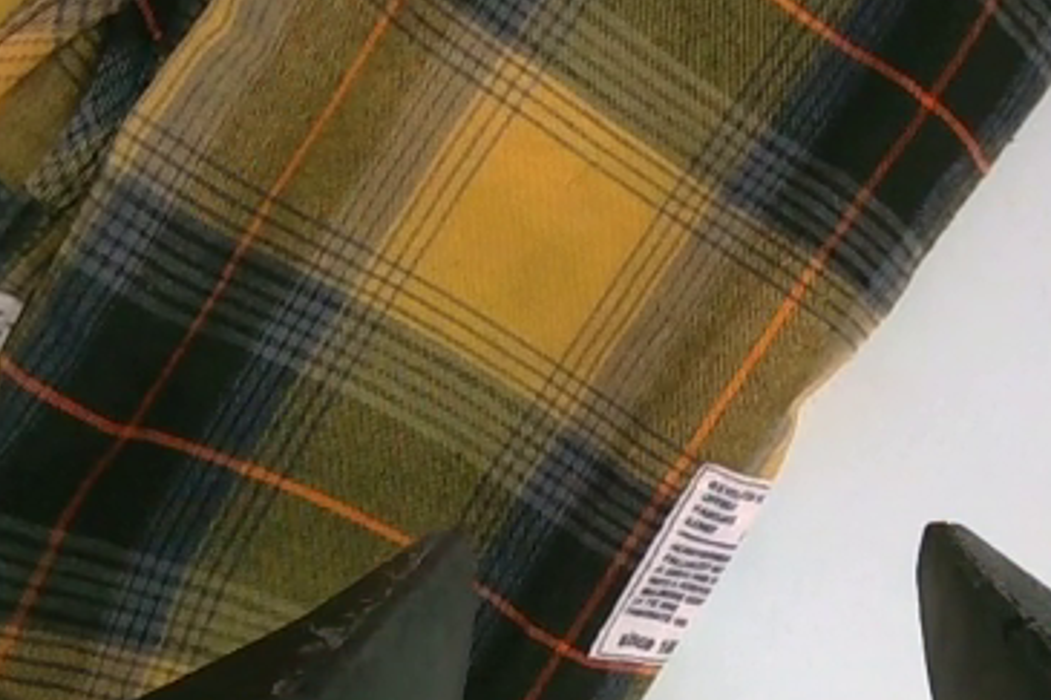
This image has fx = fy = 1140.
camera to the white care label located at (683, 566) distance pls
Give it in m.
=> I'd estimate 0.248 meters.
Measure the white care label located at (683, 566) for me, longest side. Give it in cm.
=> close to 5.0 centimeters
